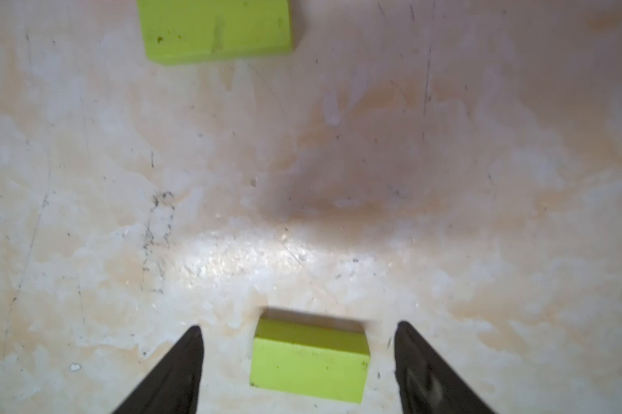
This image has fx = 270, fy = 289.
The straight-line distance between the gripper tips and the lone lime block @ (x=309, y=365) is 0.055 metres.
